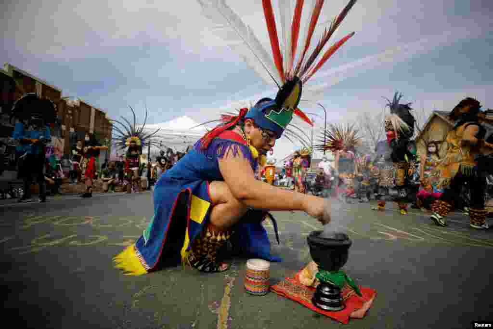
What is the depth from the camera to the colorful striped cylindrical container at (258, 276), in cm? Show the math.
Opposite edges: (257, 258), (257, 295)
Actual size across the line of sight ≈ 24.7 cm
Size in pixels = 295 - 258 = 37 px
Focal length ≈ 230 px
Depth = focal length × actual size / size in pixels = 230 × 24.7 / 37 = 153.5 cm
